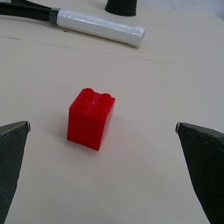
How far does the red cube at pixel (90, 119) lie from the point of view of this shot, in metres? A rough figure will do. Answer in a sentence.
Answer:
Along the camera's viewing axis, the red cube at pixel (90, 119) is 0.16 m out.
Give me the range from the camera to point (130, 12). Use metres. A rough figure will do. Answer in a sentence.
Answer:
The z-distance from the camera to point (130, 12) is 0.52 m.
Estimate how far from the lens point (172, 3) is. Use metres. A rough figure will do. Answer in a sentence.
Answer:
Point (172, 3) is at a depth of 0.65 m.
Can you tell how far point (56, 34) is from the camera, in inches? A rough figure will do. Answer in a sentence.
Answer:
Point (56, 34) is at a depth of 14 in.
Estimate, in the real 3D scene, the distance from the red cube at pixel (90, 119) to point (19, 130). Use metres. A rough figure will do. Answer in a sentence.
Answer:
From the red cube at pixel (90, 119) to point (19, 130) it is 0.08 m.
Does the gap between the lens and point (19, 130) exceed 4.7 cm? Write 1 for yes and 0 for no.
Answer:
1
